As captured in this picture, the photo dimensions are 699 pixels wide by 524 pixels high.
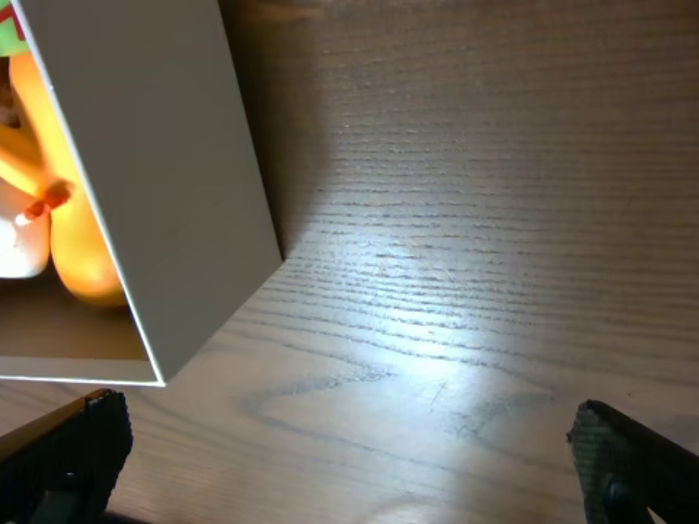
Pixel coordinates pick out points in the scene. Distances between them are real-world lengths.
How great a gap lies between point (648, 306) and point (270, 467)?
10.02 inches

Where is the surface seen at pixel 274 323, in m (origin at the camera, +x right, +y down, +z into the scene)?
(-0.043, 0.036, 0.273)

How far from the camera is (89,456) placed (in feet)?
0.274

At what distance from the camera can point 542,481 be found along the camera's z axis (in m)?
0.264

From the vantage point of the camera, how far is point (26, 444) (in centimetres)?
7.2

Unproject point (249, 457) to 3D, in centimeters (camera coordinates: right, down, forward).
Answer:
(-7.0, 13.7, 33.0)

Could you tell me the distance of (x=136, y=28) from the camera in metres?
0.157

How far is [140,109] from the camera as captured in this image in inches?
6.22

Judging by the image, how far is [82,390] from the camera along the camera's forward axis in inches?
13.93

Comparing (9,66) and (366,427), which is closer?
(9,66)

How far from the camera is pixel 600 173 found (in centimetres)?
19.1

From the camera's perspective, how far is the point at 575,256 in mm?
208

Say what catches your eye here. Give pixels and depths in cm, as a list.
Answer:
- container wall [162,173]: 16.7 cm
- yellow toy [76,219]: 19.8 cm

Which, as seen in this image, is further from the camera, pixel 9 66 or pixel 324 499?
pixel 324 499

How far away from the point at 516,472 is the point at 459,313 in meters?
0.106

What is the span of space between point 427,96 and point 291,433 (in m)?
0.222

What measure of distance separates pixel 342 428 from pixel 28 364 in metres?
0.173
